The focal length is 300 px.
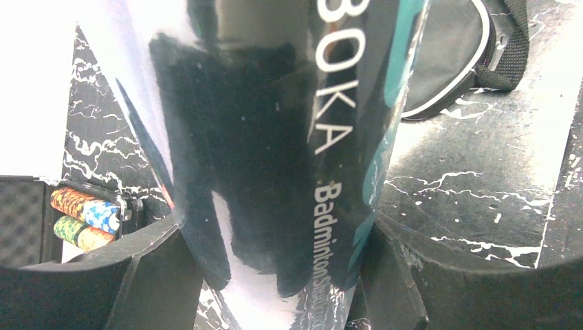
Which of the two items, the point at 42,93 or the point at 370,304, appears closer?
the point at 370,304

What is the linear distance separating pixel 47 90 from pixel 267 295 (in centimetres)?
63.3

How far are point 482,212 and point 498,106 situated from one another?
7.9 centimetres

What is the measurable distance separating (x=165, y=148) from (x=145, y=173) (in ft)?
1.328

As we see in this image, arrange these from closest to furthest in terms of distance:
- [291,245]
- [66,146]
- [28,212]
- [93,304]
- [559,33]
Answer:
1. [93,304]
2. [291,245]
3. [559,33]
4. [28,212]
5. [66,146]

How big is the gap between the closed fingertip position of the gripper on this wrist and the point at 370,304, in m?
0.061

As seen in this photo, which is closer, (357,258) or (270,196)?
(270,196)

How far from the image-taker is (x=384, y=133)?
0.229 ft

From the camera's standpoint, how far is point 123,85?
0.197 feet

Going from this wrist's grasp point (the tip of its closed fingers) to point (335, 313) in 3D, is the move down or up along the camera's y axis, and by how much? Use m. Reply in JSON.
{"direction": "down", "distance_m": 0.038}

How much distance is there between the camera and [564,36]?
197 mm

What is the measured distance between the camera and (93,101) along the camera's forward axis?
0.507m

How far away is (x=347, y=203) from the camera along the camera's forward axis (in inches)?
2.98

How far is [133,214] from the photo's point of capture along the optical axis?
407 mm

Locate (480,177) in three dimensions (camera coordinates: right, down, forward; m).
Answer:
(0.146, 0.007, 0.221)

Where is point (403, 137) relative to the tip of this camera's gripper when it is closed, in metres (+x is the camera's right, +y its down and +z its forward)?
(0.100, -0.043, 0.099)

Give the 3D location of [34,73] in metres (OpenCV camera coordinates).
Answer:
(-0.435, -0.163, 0.510)

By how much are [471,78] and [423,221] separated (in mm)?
113

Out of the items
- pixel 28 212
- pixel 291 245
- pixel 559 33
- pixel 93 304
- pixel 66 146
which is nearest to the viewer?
pixel 93 304

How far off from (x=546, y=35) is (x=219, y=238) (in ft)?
0.839

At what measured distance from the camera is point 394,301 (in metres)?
0.090

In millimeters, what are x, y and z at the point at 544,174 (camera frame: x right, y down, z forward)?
(177, 5, 202)

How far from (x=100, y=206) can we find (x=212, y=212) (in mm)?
421

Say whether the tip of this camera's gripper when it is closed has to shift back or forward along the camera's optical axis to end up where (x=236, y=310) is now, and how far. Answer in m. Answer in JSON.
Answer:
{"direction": "back", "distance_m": 0.045}

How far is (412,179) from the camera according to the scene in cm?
24.5

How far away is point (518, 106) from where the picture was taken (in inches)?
8.24

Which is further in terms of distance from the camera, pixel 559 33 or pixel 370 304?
pixel 559 33
